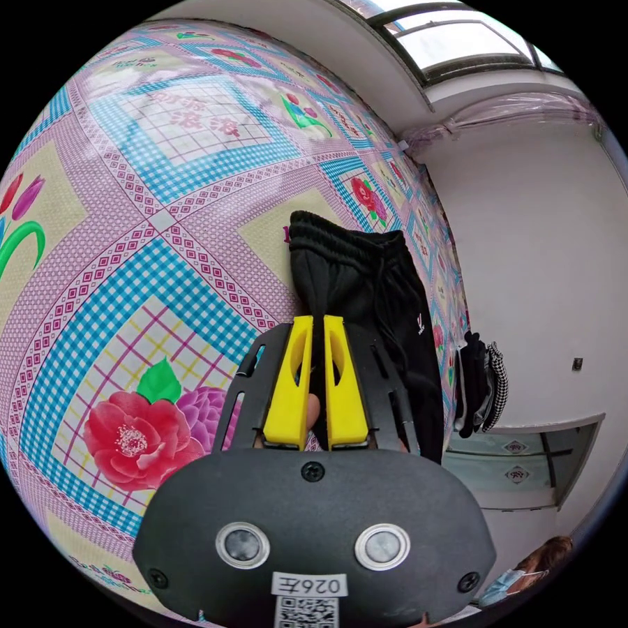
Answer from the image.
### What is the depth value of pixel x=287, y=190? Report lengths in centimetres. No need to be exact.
22cm

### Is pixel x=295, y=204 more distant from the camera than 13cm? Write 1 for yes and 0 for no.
1

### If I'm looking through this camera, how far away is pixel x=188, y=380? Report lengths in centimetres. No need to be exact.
12cm

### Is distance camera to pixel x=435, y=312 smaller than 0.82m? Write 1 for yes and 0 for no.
1

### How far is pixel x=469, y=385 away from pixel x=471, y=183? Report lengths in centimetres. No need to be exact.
145cm

